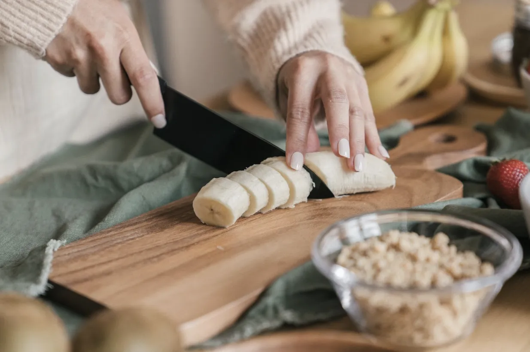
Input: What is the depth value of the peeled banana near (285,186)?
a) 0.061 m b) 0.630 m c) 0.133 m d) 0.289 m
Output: b
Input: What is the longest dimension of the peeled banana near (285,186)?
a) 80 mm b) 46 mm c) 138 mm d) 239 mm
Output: c
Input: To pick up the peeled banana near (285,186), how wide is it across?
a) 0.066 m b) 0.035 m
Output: b
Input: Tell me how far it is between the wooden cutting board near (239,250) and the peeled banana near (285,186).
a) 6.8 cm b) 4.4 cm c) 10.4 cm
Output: a
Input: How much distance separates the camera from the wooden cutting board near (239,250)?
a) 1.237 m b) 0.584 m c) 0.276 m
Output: b
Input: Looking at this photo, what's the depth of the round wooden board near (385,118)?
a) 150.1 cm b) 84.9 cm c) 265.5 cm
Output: b
